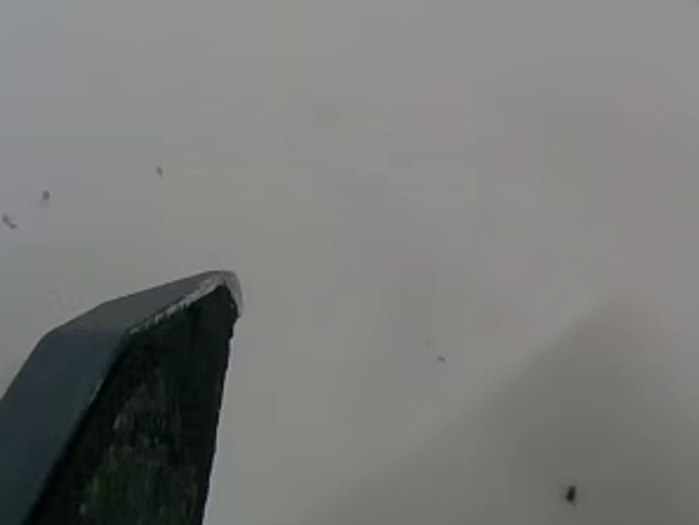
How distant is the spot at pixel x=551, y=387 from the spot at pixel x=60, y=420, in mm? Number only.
79

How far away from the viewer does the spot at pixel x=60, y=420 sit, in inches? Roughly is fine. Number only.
3

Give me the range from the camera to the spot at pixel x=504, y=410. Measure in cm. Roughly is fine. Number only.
13

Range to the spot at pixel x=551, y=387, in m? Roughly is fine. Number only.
0.13

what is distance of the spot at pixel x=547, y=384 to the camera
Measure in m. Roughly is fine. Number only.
0.13

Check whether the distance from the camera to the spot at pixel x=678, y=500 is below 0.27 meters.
yep

